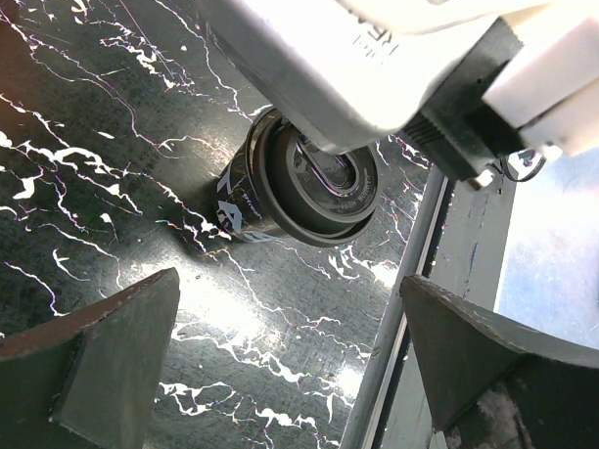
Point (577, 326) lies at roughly 593 millimetres from the camera.
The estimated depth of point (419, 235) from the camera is 435 millimetres.
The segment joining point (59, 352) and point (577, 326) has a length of 725 millimetres.
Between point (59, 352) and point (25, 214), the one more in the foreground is point (59, 352).
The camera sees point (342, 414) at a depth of 331 millimetres.
